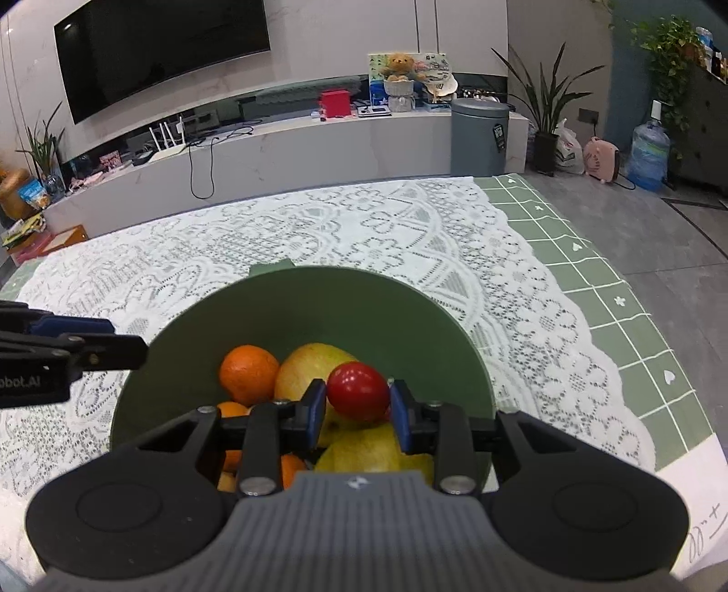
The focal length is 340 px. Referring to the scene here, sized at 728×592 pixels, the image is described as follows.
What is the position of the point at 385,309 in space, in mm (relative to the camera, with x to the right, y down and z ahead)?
(16, 2, 211)

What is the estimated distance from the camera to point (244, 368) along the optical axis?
0.203 metres

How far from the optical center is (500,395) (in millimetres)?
226

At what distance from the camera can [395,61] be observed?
131.0 centimetres

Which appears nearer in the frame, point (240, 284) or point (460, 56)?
point (240, 284)

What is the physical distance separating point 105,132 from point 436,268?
2.088 meters

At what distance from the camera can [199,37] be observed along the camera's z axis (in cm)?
108.2

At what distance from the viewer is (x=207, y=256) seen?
40.5 centimetres

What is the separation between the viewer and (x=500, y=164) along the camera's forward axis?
4.161ft

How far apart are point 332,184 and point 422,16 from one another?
100.0cm

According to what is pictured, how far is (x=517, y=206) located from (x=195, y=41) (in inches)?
63.78

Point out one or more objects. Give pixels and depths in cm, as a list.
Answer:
- grey bin (478, 136): 118.3 cm
- green checked cloth (591, 254): 33.7 cm
- large yellow-red mango (305, 369): 18.8 cm
- green bowl (318, 300): 22.6 cm
- small red tomato (357, 391): 13.7 cm

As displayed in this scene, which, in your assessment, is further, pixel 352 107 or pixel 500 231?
pixel 352 107

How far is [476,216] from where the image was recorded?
415mm

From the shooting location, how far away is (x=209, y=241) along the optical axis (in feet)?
1.419

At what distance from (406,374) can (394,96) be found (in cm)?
157.8

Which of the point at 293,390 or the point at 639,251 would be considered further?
the point at 639,251

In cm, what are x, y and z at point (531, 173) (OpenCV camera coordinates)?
(91.6, -70.8, 154.5)
